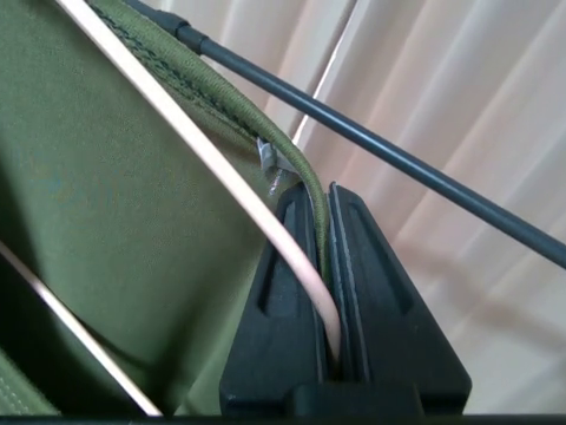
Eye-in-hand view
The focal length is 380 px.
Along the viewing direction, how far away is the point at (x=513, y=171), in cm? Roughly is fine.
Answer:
59cm
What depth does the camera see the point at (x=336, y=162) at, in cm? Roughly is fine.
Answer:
70cm
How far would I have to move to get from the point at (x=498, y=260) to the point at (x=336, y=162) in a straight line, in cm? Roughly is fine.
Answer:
33cm
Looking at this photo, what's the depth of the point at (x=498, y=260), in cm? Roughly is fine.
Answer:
66cm
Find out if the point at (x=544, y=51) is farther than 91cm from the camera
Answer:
no
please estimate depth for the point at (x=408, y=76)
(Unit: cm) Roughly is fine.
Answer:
59cm
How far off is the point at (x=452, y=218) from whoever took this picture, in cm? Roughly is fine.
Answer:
66cm
